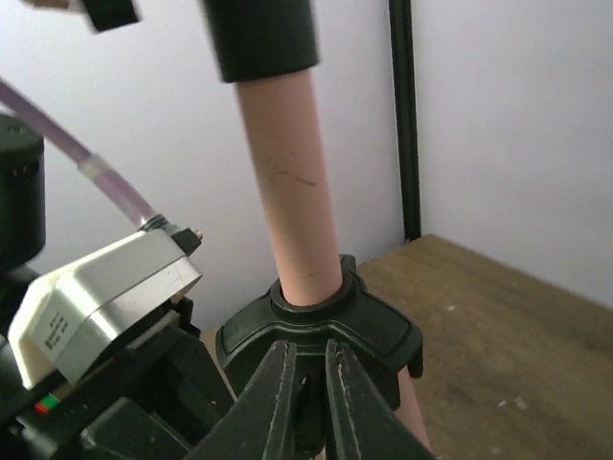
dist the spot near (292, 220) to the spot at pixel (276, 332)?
The estimated distance from the spot at pixel (276, 332) to the spot near (292, 220) is 3.5 cm.

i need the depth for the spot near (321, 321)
In this image, the depth of the spot near (321, 321) is roughly 11.2 cm.

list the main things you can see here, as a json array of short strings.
["pinkish tube", "black collar around the tube", "black gripper fingers", "silver and black device", "thin purplish cable", "brown surface", "white wall panels", "black vertical post"]

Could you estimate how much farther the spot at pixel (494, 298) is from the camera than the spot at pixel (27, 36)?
The spot at pixel (494, 298) sits deeper in the scene than the spot at pixel (27, 36), by 11.3 cm.

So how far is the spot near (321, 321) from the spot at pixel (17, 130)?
As the crow flies, the spot near (321, 321) to the spot at pixel (17, 130) is 15.3 cm.

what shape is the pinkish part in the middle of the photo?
it's a long, straight cylinder, like a tube.

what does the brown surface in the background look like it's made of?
wood

